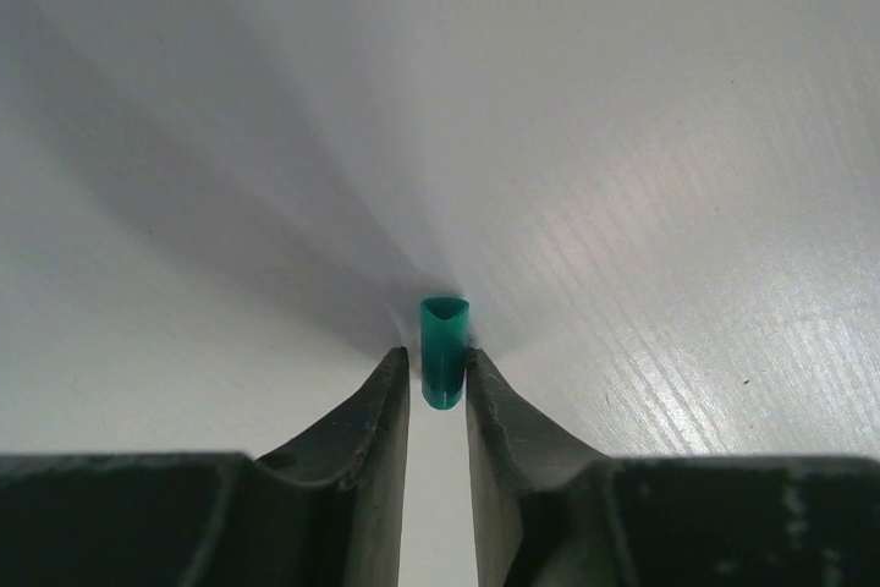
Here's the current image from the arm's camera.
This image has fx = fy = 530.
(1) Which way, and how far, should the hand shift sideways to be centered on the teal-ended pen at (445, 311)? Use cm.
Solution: 0.2 centimetres to the right
